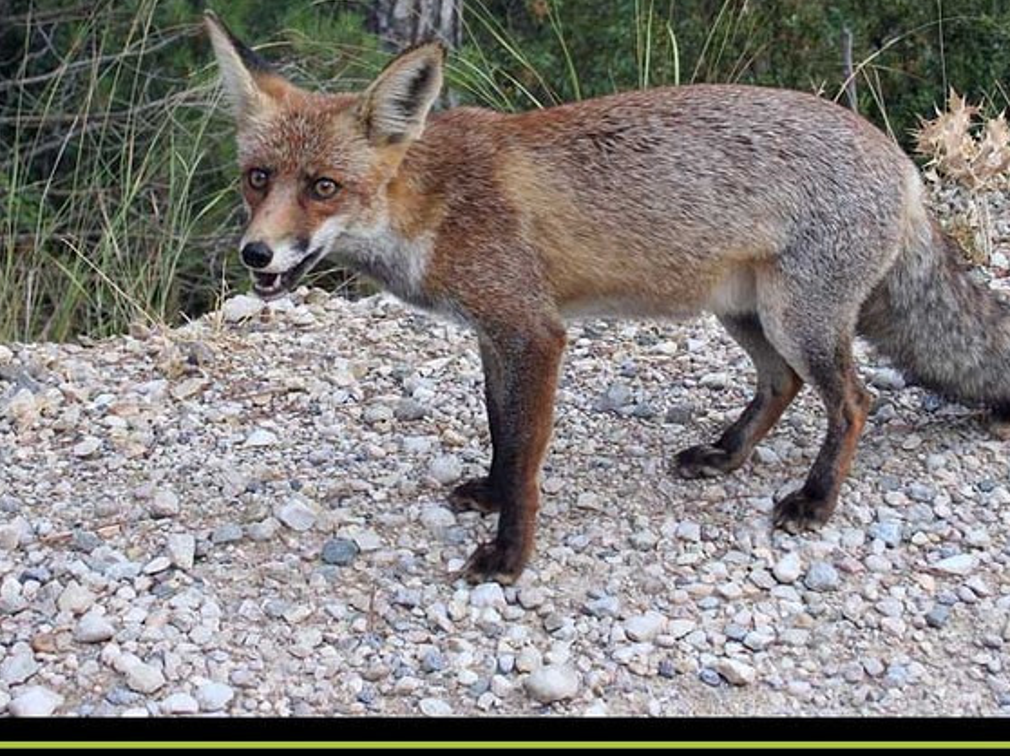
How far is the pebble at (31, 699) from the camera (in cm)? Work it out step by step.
Endpoints: (8, 702), (63, 702)
Real size ≈ 14.1 cm
Size in pixels = 63 − 8 = 55 px
Focal length ≈ 1470 px
Distance = focal length × real size ÷ size in pixels = 1470 × 14.1 ÷ 55 = 376.9 cm
